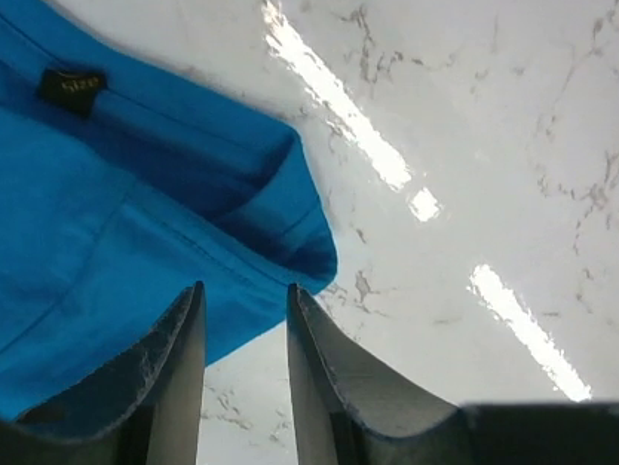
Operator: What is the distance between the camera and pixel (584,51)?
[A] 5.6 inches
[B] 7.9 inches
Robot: [B] 7.9 inches
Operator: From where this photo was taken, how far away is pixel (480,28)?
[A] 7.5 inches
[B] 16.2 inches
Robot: [A] 7.5 inches
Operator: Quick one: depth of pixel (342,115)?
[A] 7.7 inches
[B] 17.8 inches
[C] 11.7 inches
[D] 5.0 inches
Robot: [A] 7.7 inches
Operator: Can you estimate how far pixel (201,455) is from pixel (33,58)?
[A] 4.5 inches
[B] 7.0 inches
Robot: [B] 7.0 inches
